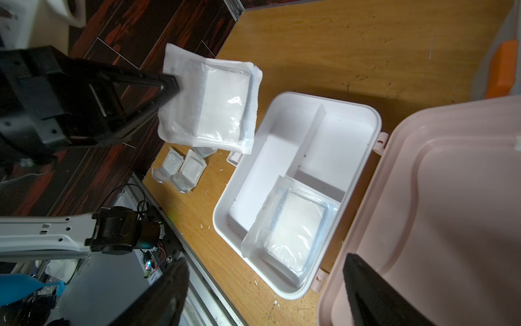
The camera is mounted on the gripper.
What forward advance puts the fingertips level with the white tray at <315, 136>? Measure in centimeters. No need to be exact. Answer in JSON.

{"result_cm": 17}

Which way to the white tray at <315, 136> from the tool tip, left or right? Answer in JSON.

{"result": "right"}

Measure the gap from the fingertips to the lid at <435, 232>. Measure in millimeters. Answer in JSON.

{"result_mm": 144}

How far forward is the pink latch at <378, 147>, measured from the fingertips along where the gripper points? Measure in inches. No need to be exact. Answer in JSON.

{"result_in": 4}

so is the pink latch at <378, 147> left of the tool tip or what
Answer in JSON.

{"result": false}

